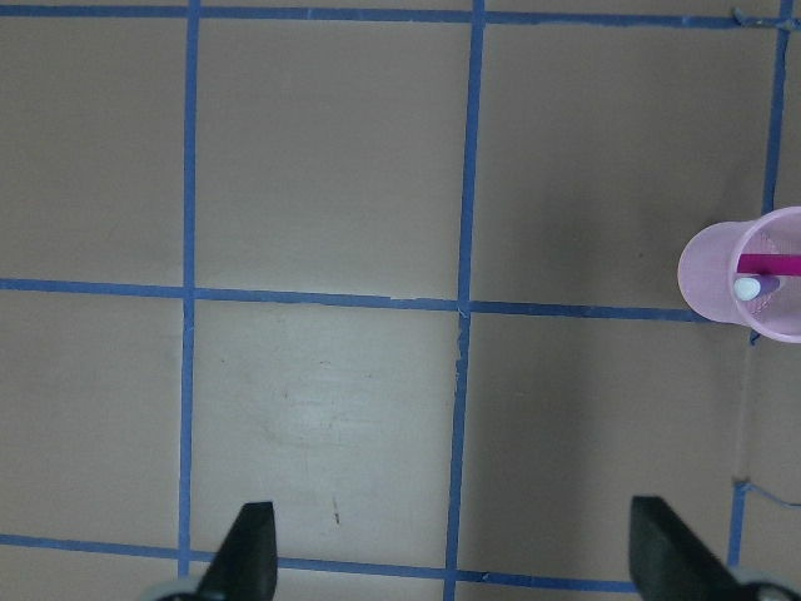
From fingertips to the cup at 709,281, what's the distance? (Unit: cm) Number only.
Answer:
34.2
